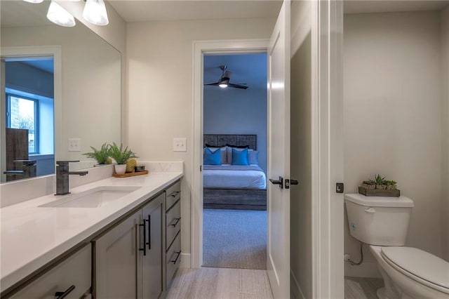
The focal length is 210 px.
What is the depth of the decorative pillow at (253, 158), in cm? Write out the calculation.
Opposite edges: (252, 149), (252, 164)
Physical size ≈ 38.1 cm
Size in pixels = 164 − 149 = 15 px
Distance = focal length × physical size / size in pixels = 210 × 38.1 / 15 = 533.4 cm
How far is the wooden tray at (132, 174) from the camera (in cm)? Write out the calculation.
Opposite edges: (112, 175), (148, 172)
Physical size ≈ 31.3 cm
Size in pixels = √((148 − 112)² + (175 − 172)²) = 36 px
Distance = focal length × physical size / size in pixels = 210 × 31.3 / 36 = 182.6 cm
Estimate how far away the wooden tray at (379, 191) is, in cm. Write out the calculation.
Opposite edges: (358, 191), (400, 193)
Physical size ≈ 34.7 cm
Size in pixels = √((400 − 358)² + (193 − 191)²) = 42 px
Distance = focal length × physical size / size in pixels = 210 × 34.7 / 42 = 173.5 cm
